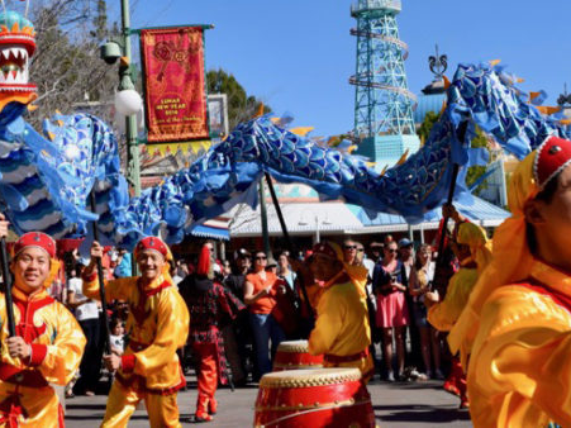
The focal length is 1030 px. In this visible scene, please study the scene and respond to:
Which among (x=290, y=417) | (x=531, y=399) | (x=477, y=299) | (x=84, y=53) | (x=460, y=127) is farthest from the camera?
(x=84, y=53)

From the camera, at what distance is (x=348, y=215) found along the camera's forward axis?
31.2 metres

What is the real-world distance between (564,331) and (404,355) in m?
10.5

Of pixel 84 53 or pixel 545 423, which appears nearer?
pixel 545 423

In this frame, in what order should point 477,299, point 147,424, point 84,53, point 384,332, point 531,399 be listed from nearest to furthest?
point 531,399 → point 477,299 → point 147,424 → point 384,332 → point 84,53

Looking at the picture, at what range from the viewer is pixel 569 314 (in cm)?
283

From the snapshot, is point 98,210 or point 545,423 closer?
point 545,423

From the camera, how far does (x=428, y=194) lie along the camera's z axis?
29.7 feet

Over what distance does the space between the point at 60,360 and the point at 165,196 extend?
3.66 m

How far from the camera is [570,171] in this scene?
2.80m

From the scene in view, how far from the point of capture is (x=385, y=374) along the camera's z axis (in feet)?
42.2

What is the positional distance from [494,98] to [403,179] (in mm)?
1350

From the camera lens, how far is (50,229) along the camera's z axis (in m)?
7.29

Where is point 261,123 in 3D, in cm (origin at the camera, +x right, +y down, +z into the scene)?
(-22, -84, 957)

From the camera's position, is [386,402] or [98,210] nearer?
[98,210]

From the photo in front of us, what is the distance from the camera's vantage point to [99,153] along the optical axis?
27.8 ft

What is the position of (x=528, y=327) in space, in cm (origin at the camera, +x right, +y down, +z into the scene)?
(62, 29, 261)

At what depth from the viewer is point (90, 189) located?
27.0 feet

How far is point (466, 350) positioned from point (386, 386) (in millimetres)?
8880

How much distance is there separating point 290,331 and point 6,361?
258 inches

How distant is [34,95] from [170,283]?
221 centimetres

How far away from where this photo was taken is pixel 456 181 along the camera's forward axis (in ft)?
29.3

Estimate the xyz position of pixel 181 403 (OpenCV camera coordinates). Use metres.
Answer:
(-1.15, 2.12, 11.63)
